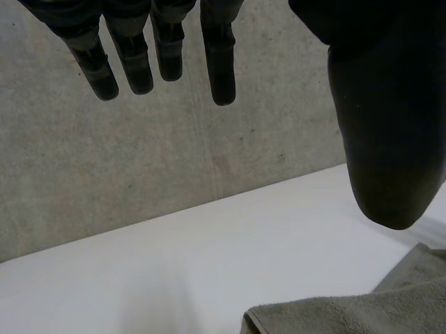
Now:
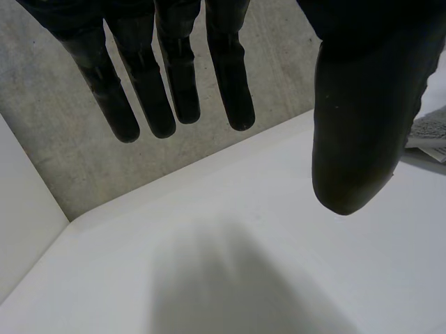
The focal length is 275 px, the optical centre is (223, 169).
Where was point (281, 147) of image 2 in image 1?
[184, 249]
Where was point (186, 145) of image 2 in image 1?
[114, 213]
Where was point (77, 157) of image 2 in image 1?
[3, 212]
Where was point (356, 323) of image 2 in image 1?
out of view
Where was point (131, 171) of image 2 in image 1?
[56, 229]
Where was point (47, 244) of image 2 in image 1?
out of view
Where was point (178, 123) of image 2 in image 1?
[109, 193]
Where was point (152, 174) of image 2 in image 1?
[77, 234]
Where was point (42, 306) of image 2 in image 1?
out of view
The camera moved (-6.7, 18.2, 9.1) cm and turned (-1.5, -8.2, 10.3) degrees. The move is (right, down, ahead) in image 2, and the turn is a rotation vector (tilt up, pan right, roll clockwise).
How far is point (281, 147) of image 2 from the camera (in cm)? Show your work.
Match in image 1: (184, 249)
Lens distortion: small
With the camera's turn undone = (184, 249) rotated by (1.5, 8.2, -10.3) degrees = (238, 243)
Disparity in y = 243 - 147 = 96 px
Pixels from centre = 243 - 169 = 74 px
Depth = (focal length · move down - pixels from centre · move ahead) / disparity = (275 · 18.2 - 74 · 9.1) / 96 = (5005 - 673.4) / 96 = 4331.6 / 96 = 45.1 cm
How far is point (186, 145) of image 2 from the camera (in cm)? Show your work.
Match in image 1: (114, 213)
Lens distortion: small
With the camera's turn undone = (114, 213) rotated by (1.5, 8.2, -10.3) degrees = (166, 218)
Disparity in y = 218 - 145 = 73 px
Pixels from centre = 218 - 169 = 49 px
Depth = (focal length · move down - pixels from centre · move ahead) / disparity = (275 · 18.2 - 49 · 9.1) / 73 = (5005 - 445.9) / 73 = 4559.1 / 73 = 62.5 cm
